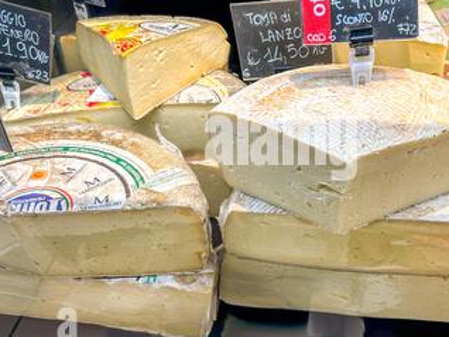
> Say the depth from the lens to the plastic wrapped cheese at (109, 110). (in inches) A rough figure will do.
About 38 in.
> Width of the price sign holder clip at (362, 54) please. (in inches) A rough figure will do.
About 1 in.
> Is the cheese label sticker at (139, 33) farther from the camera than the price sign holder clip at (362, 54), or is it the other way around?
The cheese label sticker.
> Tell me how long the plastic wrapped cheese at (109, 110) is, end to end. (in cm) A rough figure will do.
About 28 cm.
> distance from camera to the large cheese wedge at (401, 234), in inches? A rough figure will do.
About 31 in.
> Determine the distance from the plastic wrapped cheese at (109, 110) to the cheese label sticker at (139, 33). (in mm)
About 99 mm.
